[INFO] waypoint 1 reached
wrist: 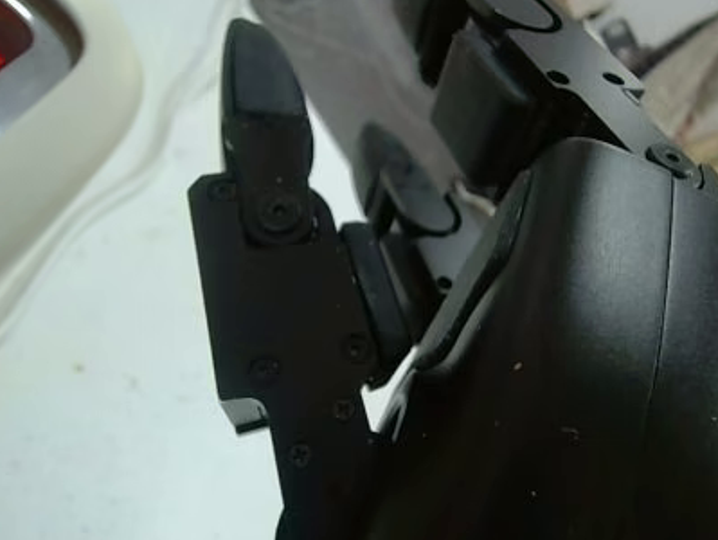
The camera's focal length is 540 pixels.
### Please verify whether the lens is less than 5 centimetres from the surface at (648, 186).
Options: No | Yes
No

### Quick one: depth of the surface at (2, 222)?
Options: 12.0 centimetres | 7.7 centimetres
12.0 centimetres

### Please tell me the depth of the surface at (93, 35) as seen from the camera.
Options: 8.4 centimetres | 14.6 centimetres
14.6 centimetres

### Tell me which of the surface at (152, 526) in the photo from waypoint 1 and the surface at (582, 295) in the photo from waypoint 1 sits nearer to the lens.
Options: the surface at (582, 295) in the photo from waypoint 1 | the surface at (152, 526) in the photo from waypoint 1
the surface at (582, 295) in the photo from waypoint 1

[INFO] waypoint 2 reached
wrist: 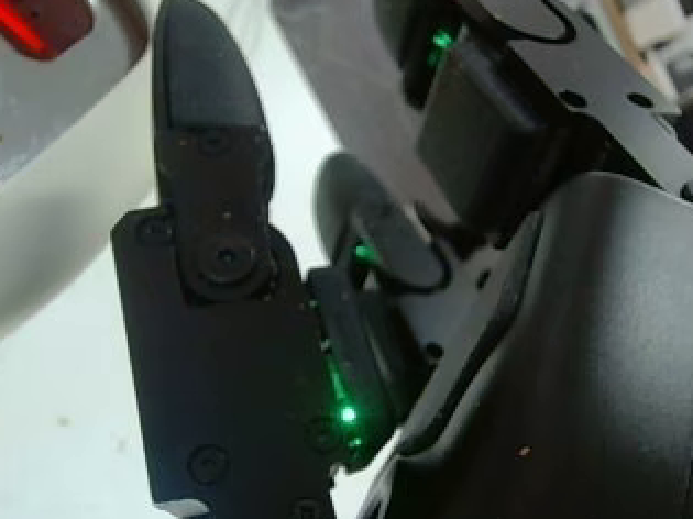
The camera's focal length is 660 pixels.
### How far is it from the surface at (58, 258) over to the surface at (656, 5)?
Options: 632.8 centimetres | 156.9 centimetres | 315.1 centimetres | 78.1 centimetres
315.1 centimetres

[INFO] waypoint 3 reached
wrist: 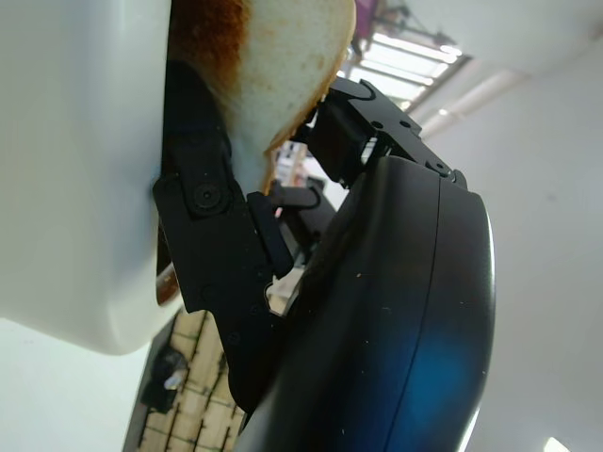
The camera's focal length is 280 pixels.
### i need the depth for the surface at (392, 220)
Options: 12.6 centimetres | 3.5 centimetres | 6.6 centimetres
6.6 centimetres

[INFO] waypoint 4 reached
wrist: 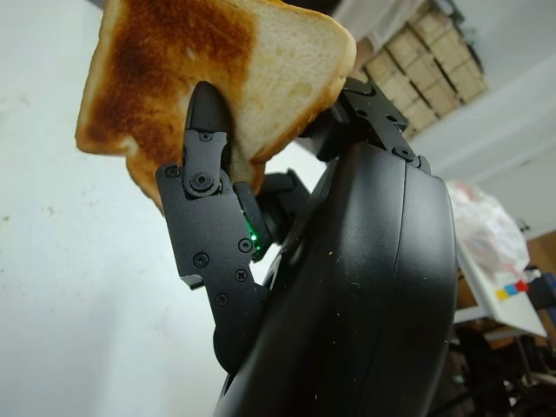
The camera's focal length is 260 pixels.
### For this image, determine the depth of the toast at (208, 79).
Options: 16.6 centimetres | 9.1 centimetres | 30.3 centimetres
9.1 centimetres

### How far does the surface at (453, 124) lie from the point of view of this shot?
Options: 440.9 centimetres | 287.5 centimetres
287.5 centimetres

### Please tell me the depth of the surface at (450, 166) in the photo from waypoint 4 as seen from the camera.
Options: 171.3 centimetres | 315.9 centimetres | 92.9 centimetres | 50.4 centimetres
315.9 centimetres

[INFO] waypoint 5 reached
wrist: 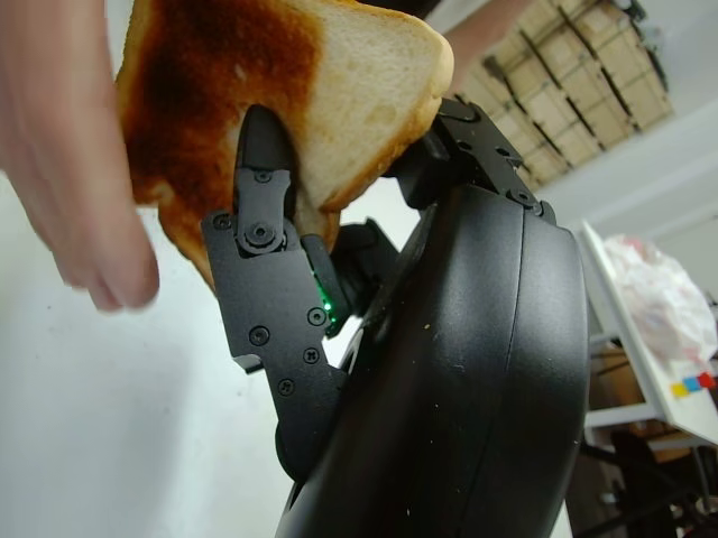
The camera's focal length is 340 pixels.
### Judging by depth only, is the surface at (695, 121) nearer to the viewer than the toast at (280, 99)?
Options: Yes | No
No

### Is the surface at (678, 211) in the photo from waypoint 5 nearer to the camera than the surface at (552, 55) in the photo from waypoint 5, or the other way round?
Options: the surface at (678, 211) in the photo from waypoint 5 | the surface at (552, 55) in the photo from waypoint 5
the surface at (552, 55) in the photo from waypoint 5

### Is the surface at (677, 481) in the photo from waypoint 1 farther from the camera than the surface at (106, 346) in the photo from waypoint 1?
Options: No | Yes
No

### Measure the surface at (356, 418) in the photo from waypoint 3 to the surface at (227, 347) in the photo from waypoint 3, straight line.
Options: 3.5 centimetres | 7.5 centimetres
3.5 centimetres

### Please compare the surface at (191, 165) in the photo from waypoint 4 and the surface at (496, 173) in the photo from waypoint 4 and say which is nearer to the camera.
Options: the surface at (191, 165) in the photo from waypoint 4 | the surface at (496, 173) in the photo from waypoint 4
the surface at (191, 165) in the photo from waypoint 4

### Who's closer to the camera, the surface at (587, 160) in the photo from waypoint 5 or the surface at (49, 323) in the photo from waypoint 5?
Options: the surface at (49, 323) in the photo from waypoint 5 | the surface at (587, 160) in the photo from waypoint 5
the surface at (49, 323) in the photo from waypoint 5

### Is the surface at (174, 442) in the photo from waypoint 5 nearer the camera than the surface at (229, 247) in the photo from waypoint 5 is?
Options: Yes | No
No

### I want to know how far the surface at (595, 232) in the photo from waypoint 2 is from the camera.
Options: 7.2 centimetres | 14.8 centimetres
7.2 centimetres

